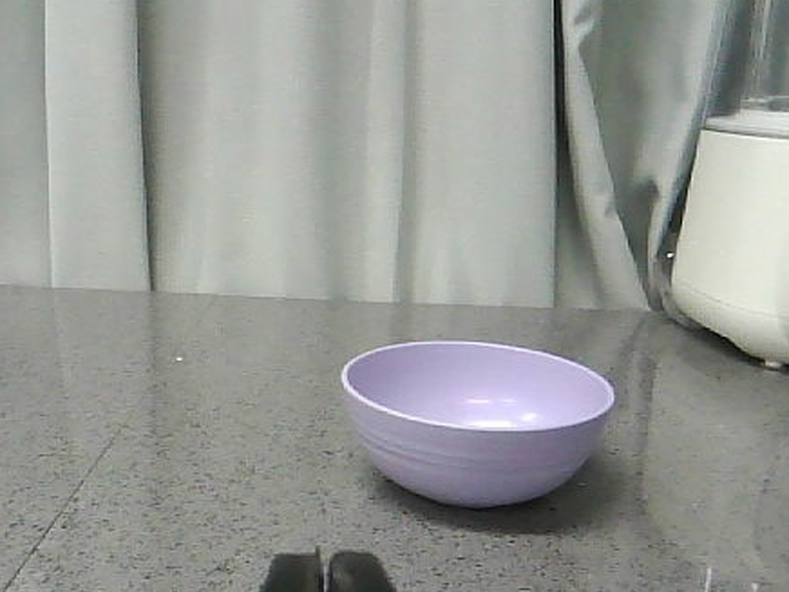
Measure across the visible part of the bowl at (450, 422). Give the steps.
Real size ≈ 11.7 cm
Endpoints: (349, 413), (600, 436)
Size in pixels = sqrt((600 - 349)^2 + (436 - 413)^2) = 252 px
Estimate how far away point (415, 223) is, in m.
0.845
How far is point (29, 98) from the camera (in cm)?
81.8
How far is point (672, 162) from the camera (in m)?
0.815
